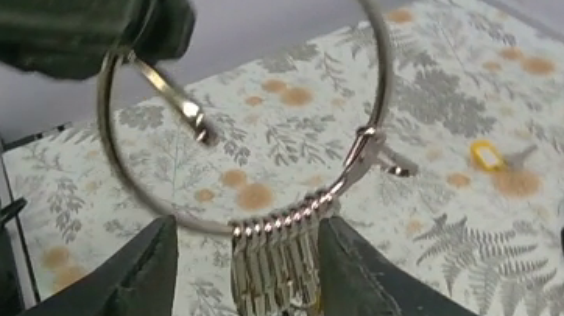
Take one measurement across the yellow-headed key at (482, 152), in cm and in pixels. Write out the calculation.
Real span ≈ 4.3 cm
Opposite edges: (472, 142), (500, 170)
Span in the image = √((500 − 472)² + (170 − 142)²) = 40 px
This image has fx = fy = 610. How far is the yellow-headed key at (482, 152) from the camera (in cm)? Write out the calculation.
Depth = focal length × real span ÷ span in the image = 610 × 4.3 ÷ 40 = 65.6 cm
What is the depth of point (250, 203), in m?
0.636
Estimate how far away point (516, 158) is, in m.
0.639
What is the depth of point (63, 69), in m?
0.185
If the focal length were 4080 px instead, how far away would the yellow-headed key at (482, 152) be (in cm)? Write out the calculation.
Depth = focal length × real span ÷ span in the image = 4080 × 4.3 ÷ 40 = 438.6 cm
